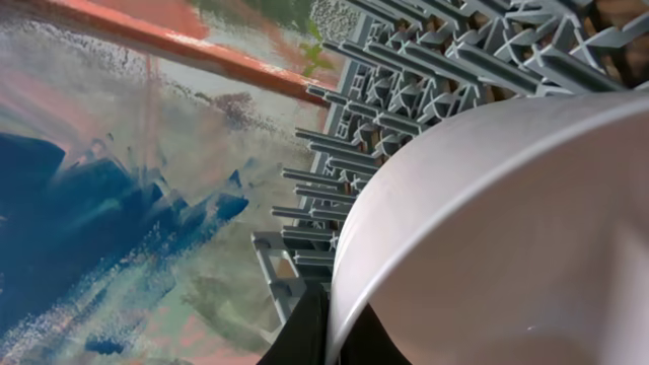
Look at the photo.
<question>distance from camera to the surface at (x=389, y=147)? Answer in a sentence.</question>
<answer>The image puts the surface at (x=389, y=147) at a depth of 34 cm.</answer>
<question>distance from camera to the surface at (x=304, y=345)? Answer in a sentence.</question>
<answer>The image puts the surface at (x=304, y=345) at a depth of 6 cm.</answer>
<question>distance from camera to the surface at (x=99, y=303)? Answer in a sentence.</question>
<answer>The image puts the surface at (x=99, y=303) at a depth of 55 cm.</answer>
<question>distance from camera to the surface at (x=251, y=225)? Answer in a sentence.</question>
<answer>The image puts the surface at (x=251, y=225) at a depth of 59 cm.</answer>
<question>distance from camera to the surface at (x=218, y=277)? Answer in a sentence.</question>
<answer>The image puts the surface at (x=218, y=277) at a depth of 61 cm.</answer>
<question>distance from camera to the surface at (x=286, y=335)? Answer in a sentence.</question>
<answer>The image puts the surface at (x=286, y=335) at a depth of 6 cm.</answer>
